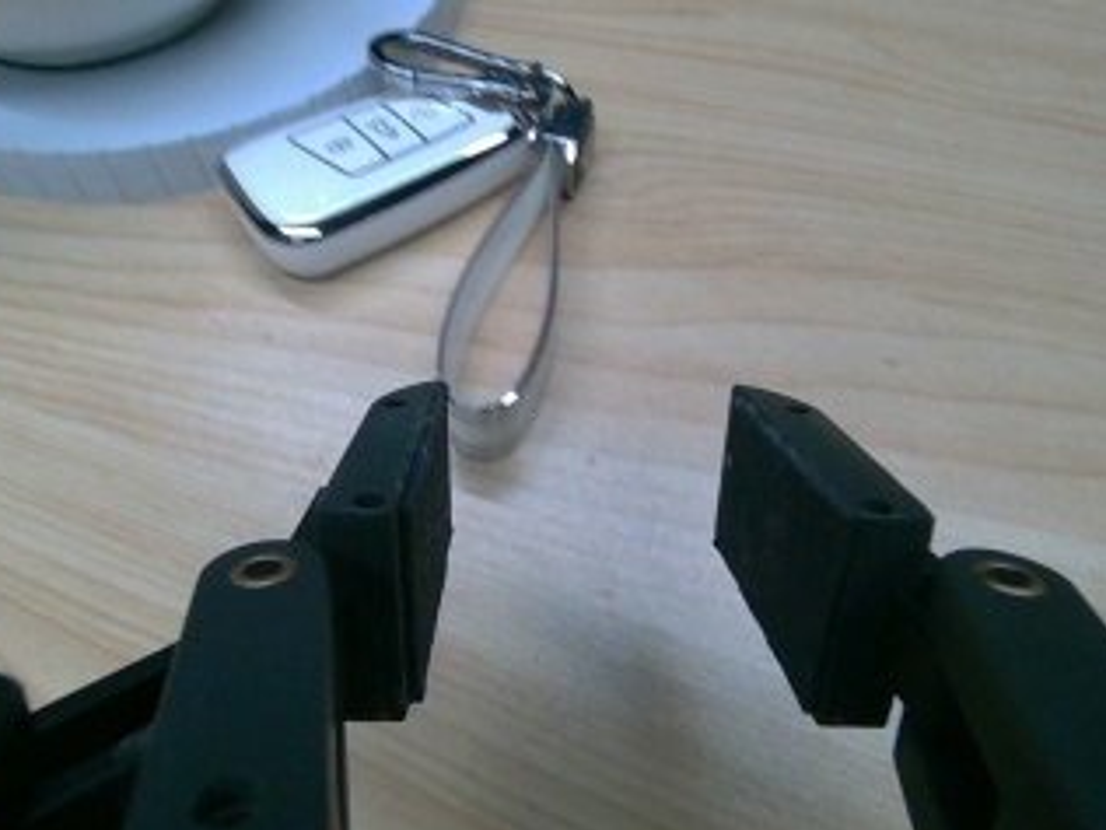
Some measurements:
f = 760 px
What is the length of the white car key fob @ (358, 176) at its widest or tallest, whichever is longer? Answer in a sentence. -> I'd say 7 centimeters.
